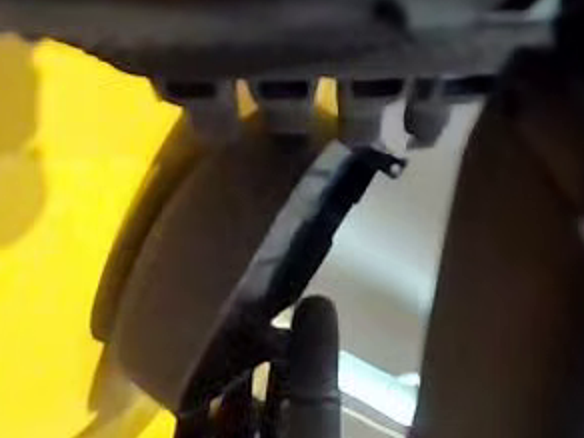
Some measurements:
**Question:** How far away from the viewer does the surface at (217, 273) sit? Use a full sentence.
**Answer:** The distance from the camera to the surface at (217, 273) is 18.9 cm.

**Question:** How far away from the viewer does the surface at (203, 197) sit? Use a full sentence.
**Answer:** The distance from the camera to the surface at (203, 197) is 19.2 cm.

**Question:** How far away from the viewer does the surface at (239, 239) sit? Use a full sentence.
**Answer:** The distance from the camera to the surface at (239, 239) is 18.7 cm.

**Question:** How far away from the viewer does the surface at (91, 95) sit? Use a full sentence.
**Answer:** The distance from the camera to the surface at (91, 95) is 15.9 cm.

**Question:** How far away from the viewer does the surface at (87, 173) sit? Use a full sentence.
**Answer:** The distance from the camera to the surface at (87, 173) is 17.3 cm.

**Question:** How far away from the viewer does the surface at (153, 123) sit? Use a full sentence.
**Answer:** The distance from the camera to the surface at (153, 123) is 19.0 cm.

